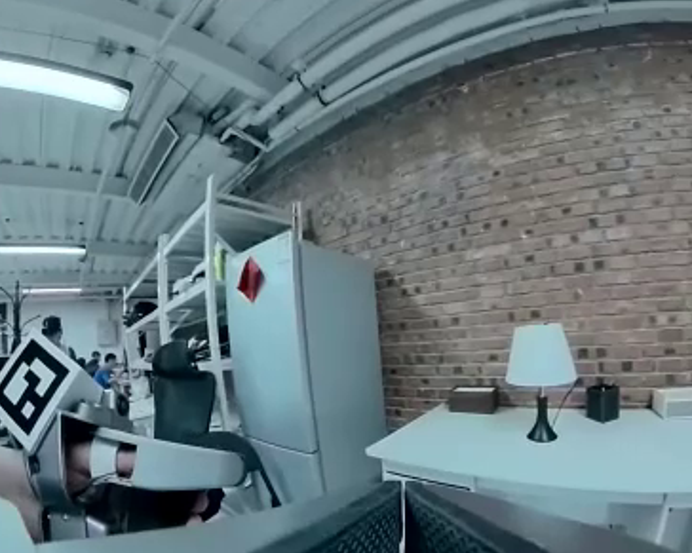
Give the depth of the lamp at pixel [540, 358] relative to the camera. 0.661 metres
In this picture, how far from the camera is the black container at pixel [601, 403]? 0.667 metres
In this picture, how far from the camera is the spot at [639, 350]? 0.732 metres
